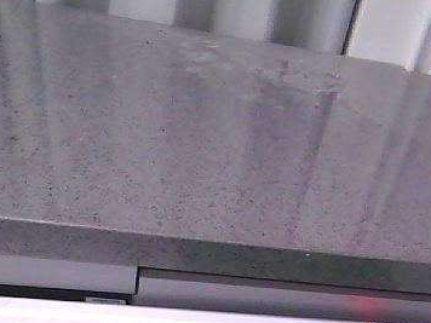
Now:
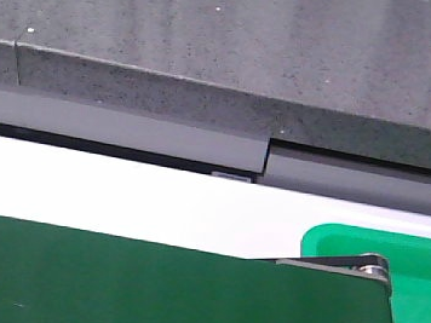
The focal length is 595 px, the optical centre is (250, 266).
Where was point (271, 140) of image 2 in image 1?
[139, 268]
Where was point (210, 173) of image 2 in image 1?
[82, 300]
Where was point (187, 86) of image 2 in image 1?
[48, 229]
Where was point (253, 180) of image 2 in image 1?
[127, 302]
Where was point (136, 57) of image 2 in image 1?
out of view
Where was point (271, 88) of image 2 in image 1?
[132, 223]
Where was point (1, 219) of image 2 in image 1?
out of view
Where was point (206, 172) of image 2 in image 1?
[78, 299]
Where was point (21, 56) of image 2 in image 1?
out of view
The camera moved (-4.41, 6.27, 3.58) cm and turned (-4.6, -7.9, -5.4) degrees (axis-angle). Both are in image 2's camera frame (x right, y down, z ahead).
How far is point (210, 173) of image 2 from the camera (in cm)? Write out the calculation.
Same point in image 1: (82, 300)
Lens distortion: small
Without the rotation = (82, 300) rotated by (4.6, 7.9, 5.4) degrees = (168, 240)
Shift in y = 240 - 173 = 67 px
Pixels from centre = 240 - 266 = -26 px
Depth = (focal length × move down - pixels from centre × move ahead) / shift = (595 × 6.27 - (-26) × 3.58) / 67 = (3730.65 - (-93.08)) / 67 = 3823.73 / 67 = 57.1 cm
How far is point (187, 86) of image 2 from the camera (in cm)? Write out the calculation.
Same point in image 1: (48, 229)
Lens distortion: small
Without the rotation = (48, 229) rotated by (4.6, 7.9, 5.4) degrees = (141, 168)
Shift in y = 168 - 86 = 82 px
Pixels from centre = 168 - 266 = -98 px
Depth = (focal length × move down - pixels from centre × move ahead) / shift = (595 × 6.27 - (-98) × 3.58) / 82 = (3730.65 - (-350.84)) / 82 = 4081.49 / 82 = 49.8 cm
